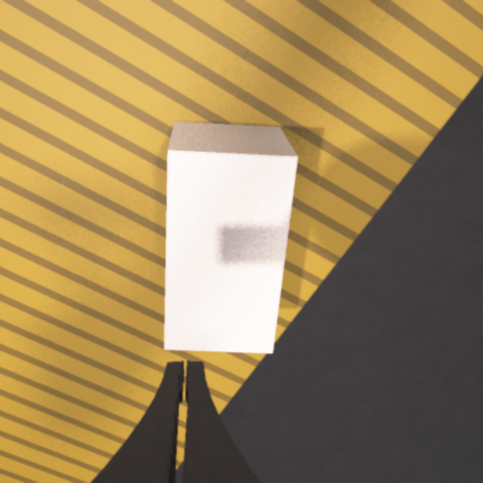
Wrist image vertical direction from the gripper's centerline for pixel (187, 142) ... Up
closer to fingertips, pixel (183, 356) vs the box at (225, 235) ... The box
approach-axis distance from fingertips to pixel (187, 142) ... 6.2in
